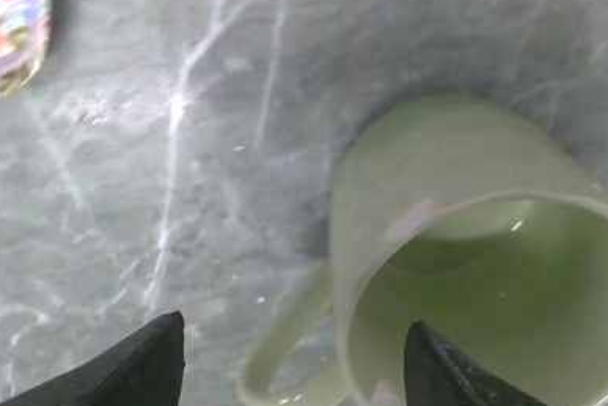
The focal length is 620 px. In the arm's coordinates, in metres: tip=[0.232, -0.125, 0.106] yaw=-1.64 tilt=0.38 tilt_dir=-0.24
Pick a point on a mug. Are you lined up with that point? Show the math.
Mug: pixel (494, 285)
Where the gripper would land: (288, 180)
Gap right in the picture ≈ 0.078 m
Gap up in the picture ≈ -0.034 m
Picture right, in the arm's axes = (cos(yaw), sin(yaw)) = (cos(-1.64), sin(-1.64)) = (-0.069, -0.998)
Picture up, in the arm's axes = (-sin(yaw), cos(yaw)) = (0.998, -0.069)
Move = gap right × picture right + gap up × picture up = 0.078 × (-0.069, -0.998) + (-0.034) × (0.998, -0.069) = (-0.039, -0.075) m
New position = tip + move = (0.232, -0.125) + (-0.039, -0.075) = (0.193, -0.200) m
Distance to move = √((-0.039)² + (-0.075)²) = 0.085 m
Lined up (within 0.02 m)? 0.085 ≥ 0.02, so no
